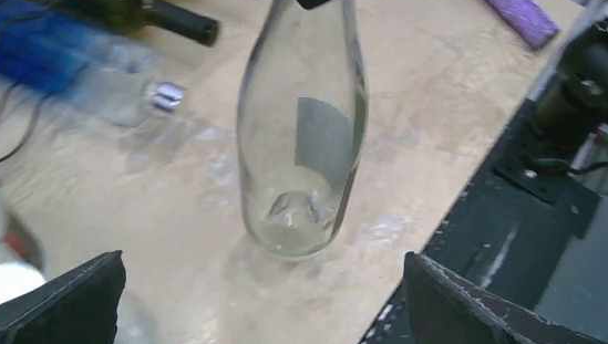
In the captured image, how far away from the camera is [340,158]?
11.74 inches

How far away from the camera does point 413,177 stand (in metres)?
0.50

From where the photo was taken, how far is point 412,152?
0.52 meters

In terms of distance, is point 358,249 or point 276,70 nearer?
point 276,70

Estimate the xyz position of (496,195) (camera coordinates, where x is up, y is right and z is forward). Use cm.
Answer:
(-2.4, 20.0, 50.1)

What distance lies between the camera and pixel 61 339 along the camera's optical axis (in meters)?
0.10

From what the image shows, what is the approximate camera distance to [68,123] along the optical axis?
472 mm

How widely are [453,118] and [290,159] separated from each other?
1.048 feet

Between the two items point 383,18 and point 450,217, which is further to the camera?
point 383,18

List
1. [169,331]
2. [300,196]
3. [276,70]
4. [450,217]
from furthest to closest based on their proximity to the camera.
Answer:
[450,217], [169,331], [300,196], [276,70]

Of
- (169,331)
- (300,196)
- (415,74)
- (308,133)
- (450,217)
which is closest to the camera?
(308,133)

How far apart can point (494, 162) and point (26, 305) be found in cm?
50.6

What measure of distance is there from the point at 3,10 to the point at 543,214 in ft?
1.85

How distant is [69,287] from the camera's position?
10.6 cm

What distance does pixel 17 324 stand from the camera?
85 millimetres

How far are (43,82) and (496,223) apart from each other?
46.3cm

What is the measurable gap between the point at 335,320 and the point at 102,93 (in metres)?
0.29

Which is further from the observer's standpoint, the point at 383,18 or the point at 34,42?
the point at 383,18

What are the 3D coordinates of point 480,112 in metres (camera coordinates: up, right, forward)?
(0.070, 0.206, 0.565)

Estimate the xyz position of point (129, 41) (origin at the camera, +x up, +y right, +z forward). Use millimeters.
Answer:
(123, -165, 444)

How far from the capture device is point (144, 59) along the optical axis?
0.44 m

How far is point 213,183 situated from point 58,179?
5.70 inches

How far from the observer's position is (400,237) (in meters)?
0.47
